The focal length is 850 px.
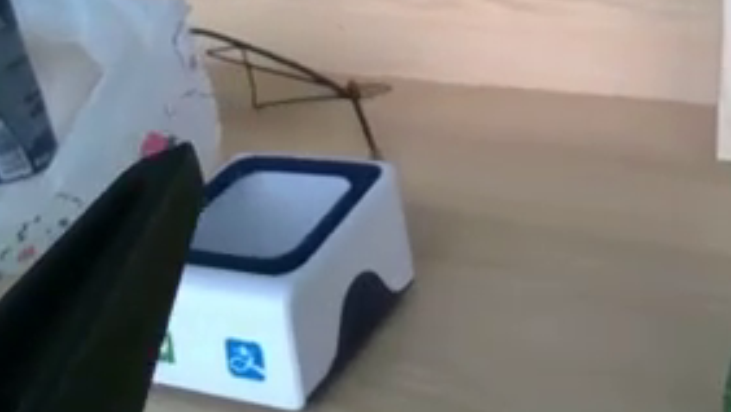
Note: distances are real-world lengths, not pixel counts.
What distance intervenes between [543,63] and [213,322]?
41.0cm

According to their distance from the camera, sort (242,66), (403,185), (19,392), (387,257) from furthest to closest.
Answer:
(242,66) > (403,185) > (387,257) > (19,392)

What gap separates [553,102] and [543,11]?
0.234 feet

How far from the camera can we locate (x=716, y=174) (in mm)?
502

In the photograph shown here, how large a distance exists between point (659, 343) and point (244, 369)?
178 mm

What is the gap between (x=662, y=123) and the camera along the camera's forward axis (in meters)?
0.584

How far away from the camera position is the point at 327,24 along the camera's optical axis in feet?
2.562

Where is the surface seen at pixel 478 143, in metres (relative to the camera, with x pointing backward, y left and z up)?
(-0.603, -0.082, 0.045)

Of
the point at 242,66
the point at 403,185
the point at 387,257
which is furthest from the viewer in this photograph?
the point at 242,66

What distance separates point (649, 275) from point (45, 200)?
1.059 feet

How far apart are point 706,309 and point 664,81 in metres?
0.278

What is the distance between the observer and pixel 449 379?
1.187ft

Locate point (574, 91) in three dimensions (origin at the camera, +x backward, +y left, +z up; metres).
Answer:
(-0.659, -0.166, 0.091)

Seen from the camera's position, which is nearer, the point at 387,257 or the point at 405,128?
the point at 387,257

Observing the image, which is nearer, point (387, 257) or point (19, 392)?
point (19, 392)

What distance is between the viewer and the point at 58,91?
0.656 meters

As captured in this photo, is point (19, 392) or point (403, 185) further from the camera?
point (403, 185)

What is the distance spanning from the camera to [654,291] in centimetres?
40.1

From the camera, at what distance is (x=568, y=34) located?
0.644m

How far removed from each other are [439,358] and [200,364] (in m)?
0.101

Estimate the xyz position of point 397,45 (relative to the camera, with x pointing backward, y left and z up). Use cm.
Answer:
(-74.3, -3.0, 14.0)

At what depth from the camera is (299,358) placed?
345 millimetres

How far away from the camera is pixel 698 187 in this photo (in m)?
0.493
